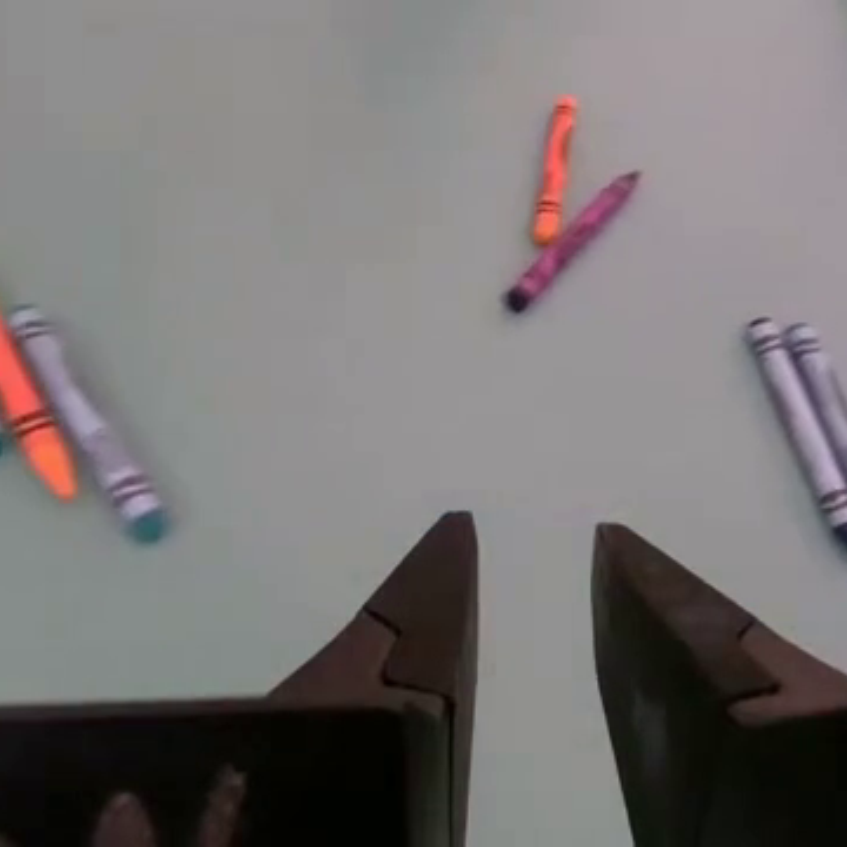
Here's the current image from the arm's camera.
Which side should I shove the purple crayon at (587, 224) from, left or right, so it slides out of the frame across the more distant side edge?
Right.

Compared with the blue-grey crayon at (765, 337), which side edge of the frame is the purple crayon at (587, 224) farther from, left or right?
Right.

Should someone who says the orange crayon at (27, 415) appears right of the gripper in the wrist camera view be corrected?
Yes.

To swap the orange crayon at (27, 415) and the blue-grey crayon at (765, 337), which way should someone at the camera slide the blue-grey crayon at (765, 337), right or left?
Left.

